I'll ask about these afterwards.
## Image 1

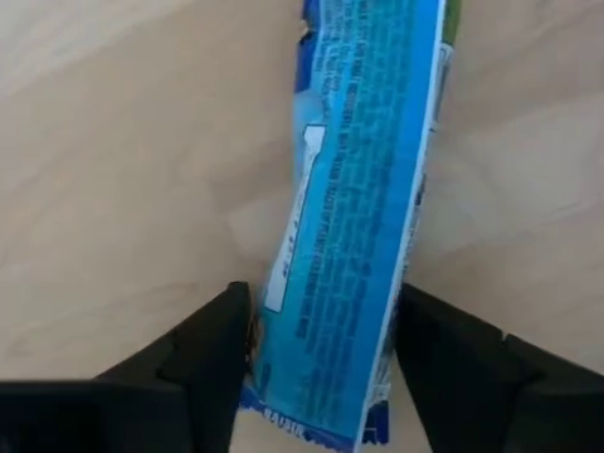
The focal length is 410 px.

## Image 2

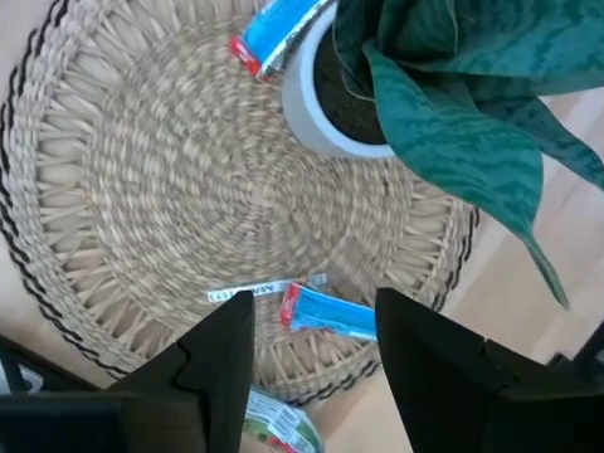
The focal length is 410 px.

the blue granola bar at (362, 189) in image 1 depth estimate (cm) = 8.7
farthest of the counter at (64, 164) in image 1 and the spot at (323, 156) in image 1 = counter at (64, 164) in image 1
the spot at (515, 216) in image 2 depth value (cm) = 10.6
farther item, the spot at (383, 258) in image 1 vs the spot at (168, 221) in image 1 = spot at (168, 221) in image 1
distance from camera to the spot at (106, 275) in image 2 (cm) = 29.7
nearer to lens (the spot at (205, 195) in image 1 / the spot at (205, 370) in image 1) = spot at (205, 370) in image 1
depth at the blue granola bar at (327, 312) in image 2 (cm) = 31.1
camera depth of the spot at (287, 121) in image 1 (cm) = 11.9
